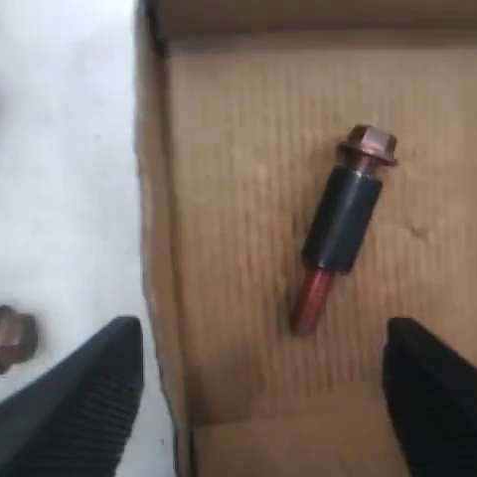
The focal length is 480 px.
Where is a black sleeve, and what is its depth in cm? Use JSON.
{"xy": [344, 222], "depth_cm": 15.7}
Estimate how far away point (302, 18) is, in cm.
16.3
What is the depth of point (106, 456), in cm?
9.5
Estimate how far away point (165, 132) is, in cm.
15.9
